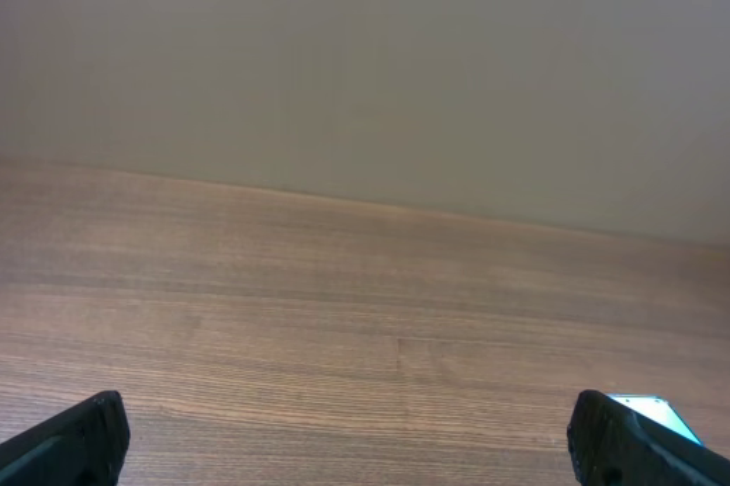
Moving straight along its axis, the tool tip reaches the level of the phone at [656, 402] after 19.8 centimeters.
The sideways correction needed to align the end effector with the phone at [656, 402] is 23.9 centimeters to the right.
